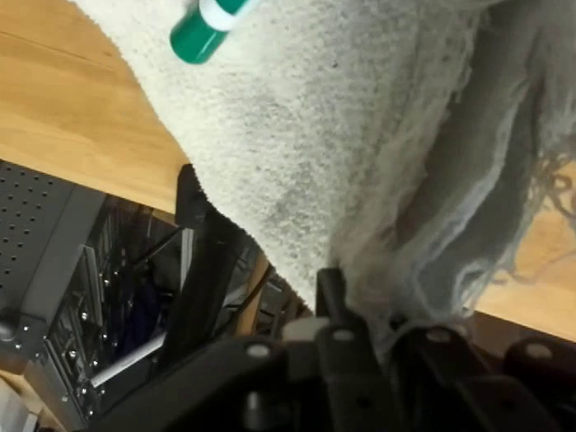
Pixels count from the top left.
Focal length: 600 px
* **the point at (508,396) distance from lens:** 10.1 cm
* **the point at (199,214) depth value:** 41.1 cm
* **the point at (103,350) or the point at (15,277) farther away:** the point at (103,350)
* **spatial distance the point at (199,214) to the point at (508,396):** 32.7 cm
